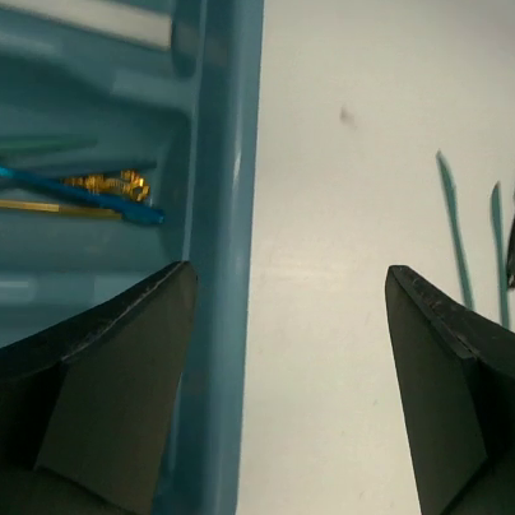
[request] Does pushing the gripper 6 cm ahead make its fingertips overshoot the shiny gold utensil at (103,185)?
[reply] Nope
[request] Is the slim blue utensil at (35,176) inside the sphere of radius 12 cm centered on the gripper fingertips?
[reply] Nope
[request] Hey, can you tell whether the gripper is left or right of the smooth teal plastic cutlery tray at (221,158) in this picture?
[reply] right
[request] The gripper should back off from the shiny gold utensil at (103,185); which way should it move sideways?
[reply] right
